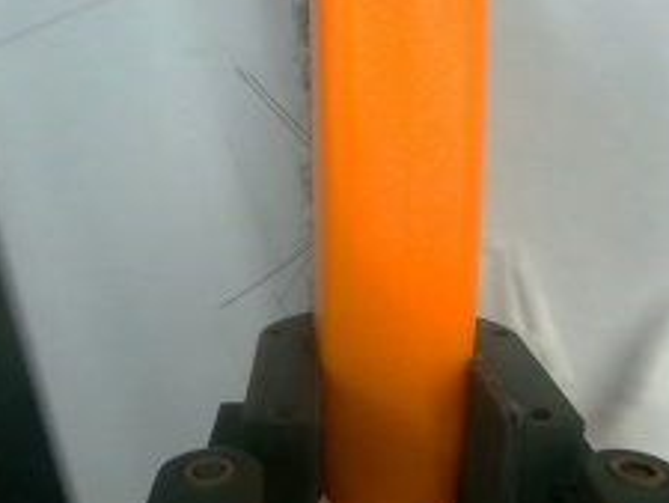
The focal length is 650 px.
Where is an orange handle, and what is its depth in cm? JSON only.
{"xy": [399, 25], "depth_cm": 7.9}
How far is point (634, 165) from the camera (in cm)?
15.7
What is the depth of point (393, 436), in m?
0.090
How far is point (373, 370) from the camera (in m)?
0.088
